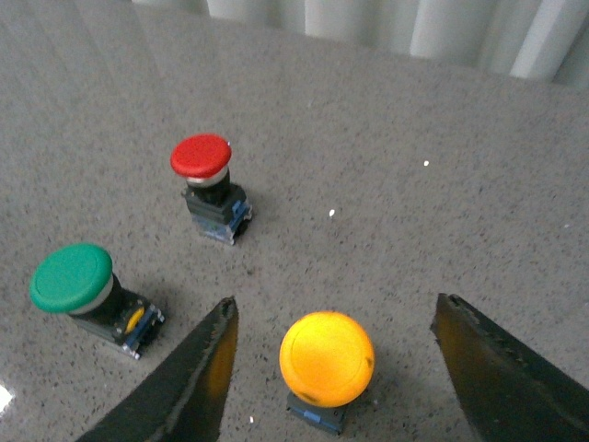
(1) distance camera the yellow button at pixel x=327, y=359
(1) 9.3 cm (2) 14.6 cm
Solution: (2) 14.6 cm
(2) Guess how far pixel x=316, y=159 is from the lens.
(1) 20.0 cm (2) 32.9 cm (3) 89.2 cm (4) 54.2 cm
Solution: (2) 32.9 cm
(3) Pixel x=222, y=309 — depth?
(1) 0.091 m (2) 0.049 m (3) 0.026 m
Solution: (1) 0.091 m
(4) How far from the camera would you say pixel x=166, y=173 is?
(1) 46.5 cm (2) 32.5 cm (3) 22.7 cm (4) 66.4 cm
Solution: (2) 32.5 cm
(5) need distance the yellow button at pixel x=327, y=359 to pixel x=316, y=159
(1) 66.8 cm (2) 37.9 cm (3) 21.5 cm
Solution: (3) 21.5 cm
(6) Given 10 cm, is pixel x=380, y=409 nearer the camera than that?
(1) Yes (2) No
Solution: (2) No
